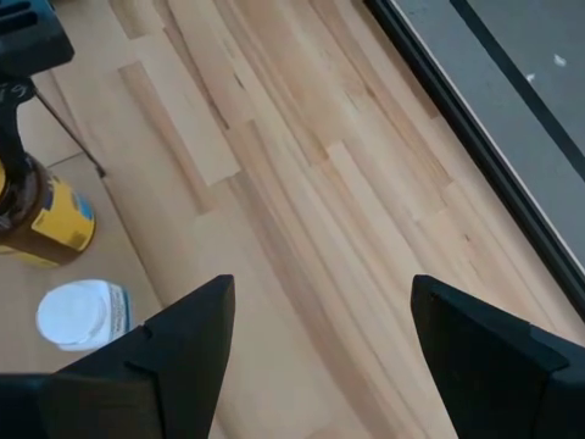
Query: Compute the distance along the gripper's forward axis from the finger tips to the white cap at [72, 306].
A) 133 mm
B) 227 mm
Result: A
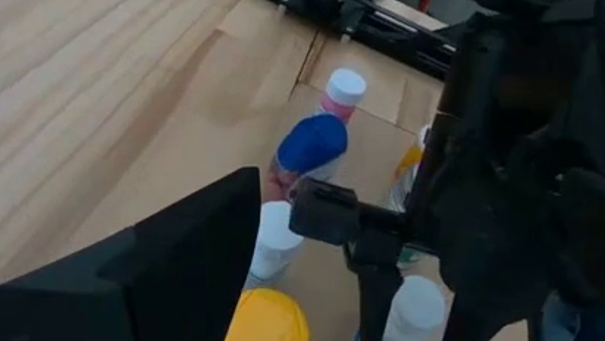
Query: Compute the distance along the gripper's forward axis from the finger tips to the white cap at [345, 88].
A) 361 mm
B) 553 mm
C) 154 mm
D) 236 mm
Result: A
